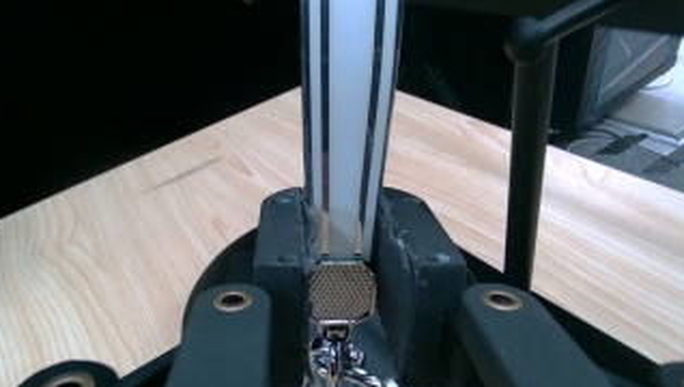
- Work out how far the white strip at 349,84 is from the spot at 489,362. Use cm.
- About 5.0 cm apart.
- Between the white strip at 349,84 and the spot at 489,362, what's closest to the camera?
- The spot at 489,362 is nearer.
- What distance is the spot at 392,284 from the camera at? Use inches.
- Close to 3.4 in.
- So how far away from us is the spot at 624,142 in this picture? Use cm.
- It's roughly 151.9 cm from the lens.
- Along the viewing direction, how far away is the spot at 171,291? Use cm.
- About 31.0 cm.
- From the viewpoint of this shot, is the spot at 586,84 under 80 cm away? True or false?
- false
